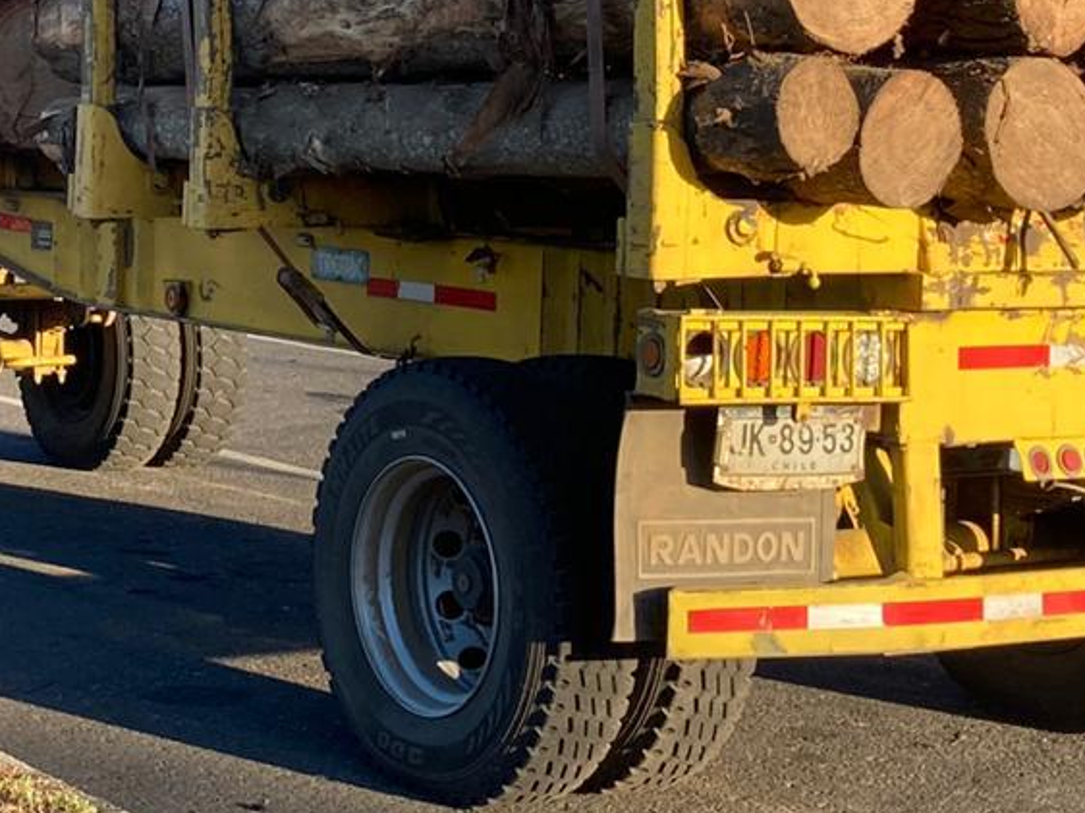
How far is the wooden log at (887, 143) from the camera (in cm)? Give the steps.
Edges: (792, 186), (945, 186)
Physical span ≈ 31.8 cm
Span in pixels = 945 - 792 = 153 px
Focal length ≈ 2400 px
Depth = focal length × physical span / span in pixels = 2400 × 31.8 / 153 = 498.8 cm
